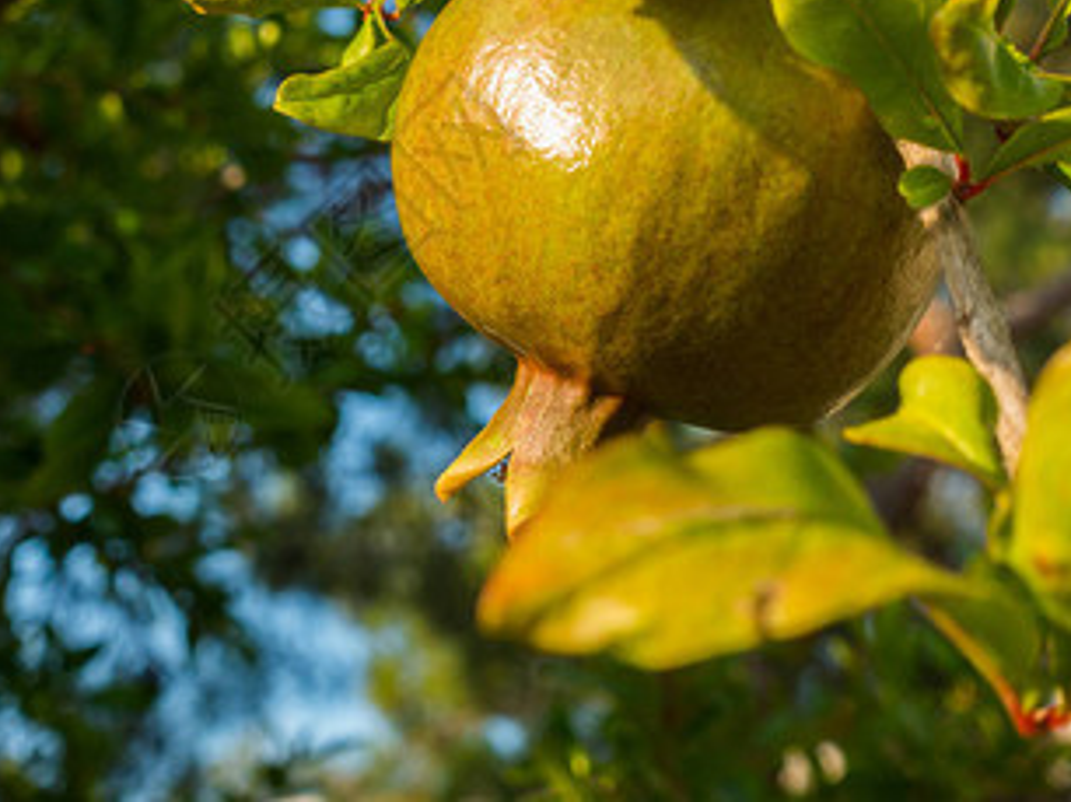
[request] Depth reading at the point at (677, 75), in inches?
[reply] 13.7 inches.
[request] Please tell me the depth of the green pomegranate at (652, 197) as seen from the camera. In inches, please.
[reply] 13.6 inches.
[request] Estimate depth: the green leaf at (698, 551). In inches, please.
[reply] 10.2 inches.
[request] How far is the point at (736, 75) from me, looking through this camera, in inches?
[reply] 13.7 inches.
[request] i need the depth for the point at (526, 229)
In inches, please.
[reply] 14.0 inches.
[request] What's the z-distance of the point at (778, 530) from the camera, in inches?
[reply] 10.3 inches.
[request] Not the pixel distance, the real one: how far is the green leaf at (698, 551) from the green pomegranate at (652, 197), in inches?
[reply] 3.8 inches.
